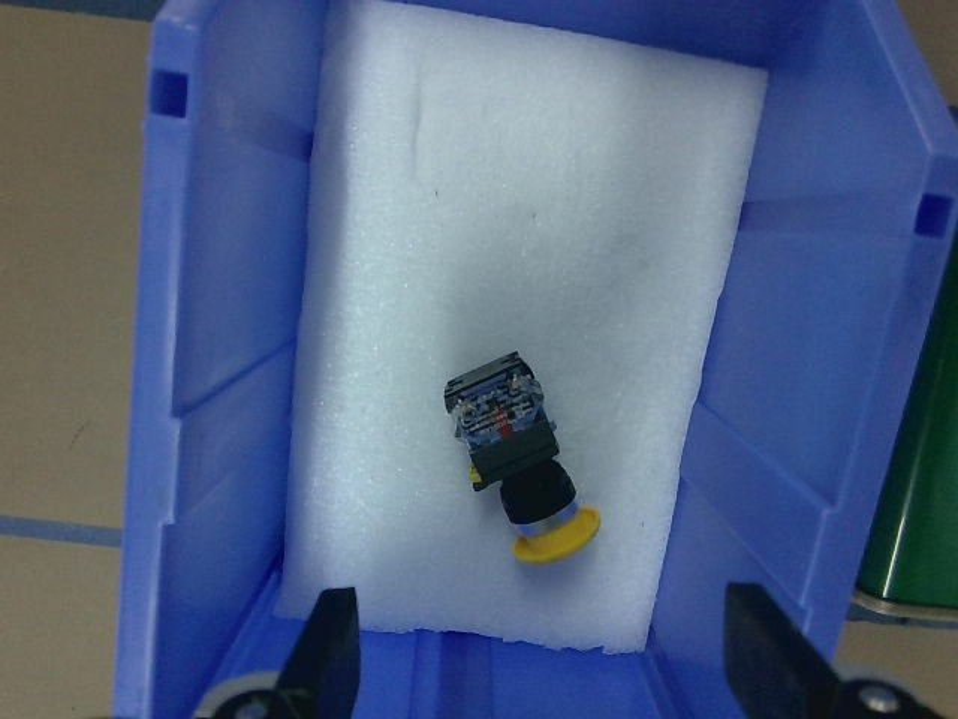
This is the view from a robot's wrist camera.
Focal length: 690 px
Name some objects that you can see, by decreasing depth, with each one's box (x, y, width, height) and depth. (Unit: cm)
1. white foam sheet: [278, 0, 487, 653], 27.5 cm
2. green cylinder: [858, 243, 100, 367], 26.6 cm
3. blue plastic bin: [115, 0, 843, 719], 20.1 cm

